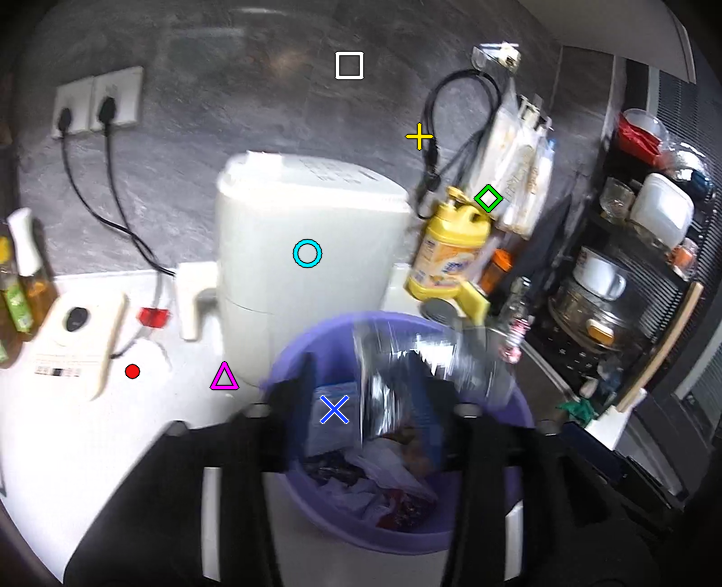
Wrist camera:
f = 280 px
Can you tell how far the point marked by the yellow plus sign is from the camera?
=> I'd say 44.0 cm.
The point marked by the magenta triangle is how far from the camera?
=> Approximately 32.7 cm.
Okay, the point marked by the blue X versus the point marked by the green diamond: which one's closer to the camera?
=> It's the point marked by the blue X.
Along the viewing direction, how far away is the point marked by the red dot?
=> The depth is 27.3 cm.
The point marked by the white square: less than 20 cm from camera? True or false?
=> false
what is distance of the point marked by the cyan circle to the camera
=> I'd estimate 23.3 cm.
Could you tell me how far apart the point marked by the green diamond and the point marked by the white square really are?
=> approx 35.5 cm
